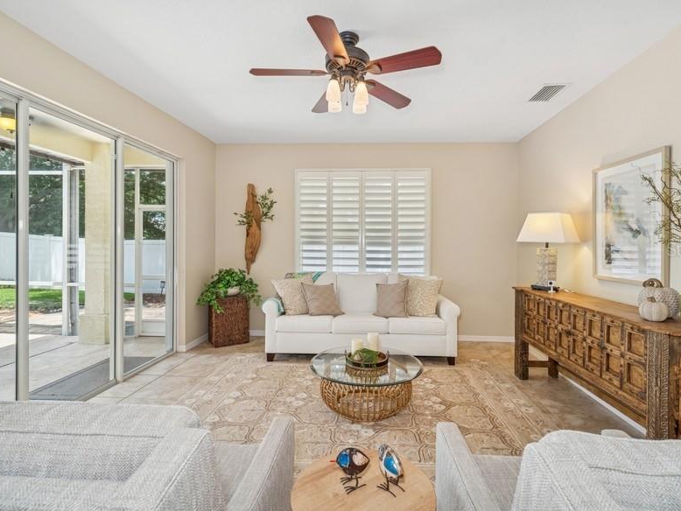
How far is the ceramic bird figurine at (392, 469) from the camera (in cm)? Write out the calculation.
Edges: (390, 446), (391, 494)
Real size ≈ 15.6 cm
Size in pixels = √((391 − 390)² + (494 − 446)²) = 48 px
Focal length ≈ 330 px
Depth = focal length × real size ÷ size in pixels = 330 × 15.6 ÷ 48 = 107.2 cm
